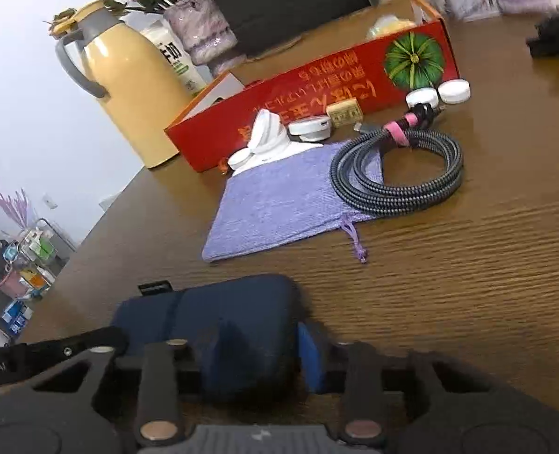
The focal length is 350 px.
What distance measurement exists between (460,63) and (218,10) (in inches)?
18.80

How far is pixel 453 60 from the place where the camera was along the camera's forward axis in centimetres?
26.1

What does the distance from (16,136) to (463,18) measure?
1600 millimetres

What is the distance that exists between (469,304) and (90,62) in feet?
1.879

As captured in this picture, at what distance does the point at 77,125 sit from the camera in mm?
1034

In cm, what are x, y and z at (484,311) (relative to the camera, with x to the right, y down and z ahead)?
(9.0, 3.5, 13.0)

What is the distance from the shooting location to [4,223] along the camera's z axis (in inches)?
70.16

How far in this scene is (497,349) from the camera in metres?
0.115

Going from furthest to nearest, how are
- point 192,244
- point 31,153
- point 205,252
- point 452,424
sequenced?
point 31,153 > point 192,244 > point 205,252 > point 452,424

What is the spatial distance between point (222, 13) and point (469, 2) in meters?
0.444

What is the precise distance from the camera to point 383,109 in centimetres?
31.1

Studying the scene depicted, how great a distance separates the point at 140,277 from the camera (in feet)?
1.000

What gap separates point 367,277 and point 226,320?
7.7cm

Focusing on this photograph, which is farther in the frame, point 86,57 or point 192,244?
point 86,57

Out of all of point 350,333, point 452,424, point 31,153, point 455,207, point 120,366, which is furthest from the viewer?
point 31,153

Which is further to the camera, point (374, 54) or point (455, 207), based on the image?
point (374, 54)

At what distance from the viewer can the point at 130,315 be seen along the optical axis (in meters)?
0.183

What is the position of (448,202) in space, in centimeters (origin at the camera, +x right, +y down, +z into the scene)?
(9.9, -1.5, 18.7)

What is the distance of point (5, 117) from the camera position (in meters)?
1.088

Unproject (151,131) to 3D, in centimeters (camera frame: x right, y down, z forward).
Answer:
(-20.4, -15.6, 52.0)

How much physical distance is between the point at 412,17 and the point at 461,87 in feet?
0.785

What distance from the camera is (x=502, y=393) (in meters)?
0.058
